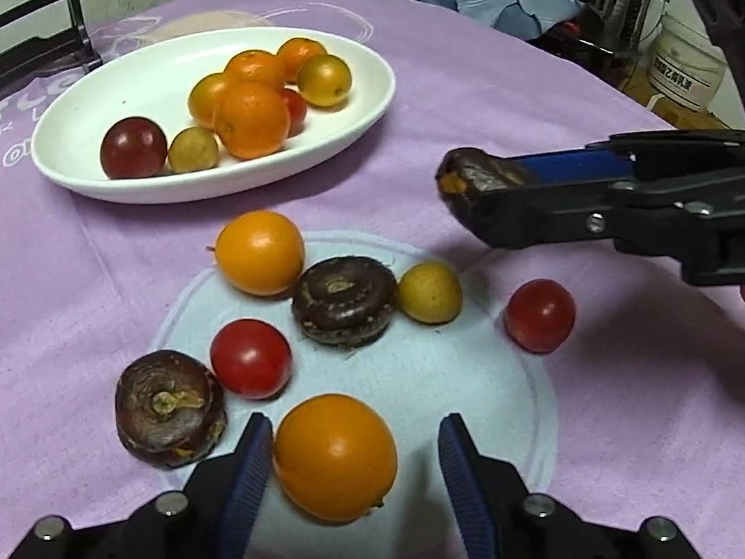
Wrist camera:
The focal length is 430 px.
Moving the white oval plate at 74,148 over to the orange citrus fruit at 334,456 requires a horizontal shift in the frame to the right.
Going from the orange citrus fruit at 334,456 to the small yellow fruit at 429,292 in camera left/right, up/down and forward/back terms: 1.4 inches to the right, 1.9 inches up and 2.1 inches forward.
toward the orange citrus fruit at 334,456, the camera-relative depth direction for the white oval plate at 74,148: closer
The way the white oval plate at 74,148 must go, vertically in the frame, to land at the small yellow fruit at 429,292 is down.
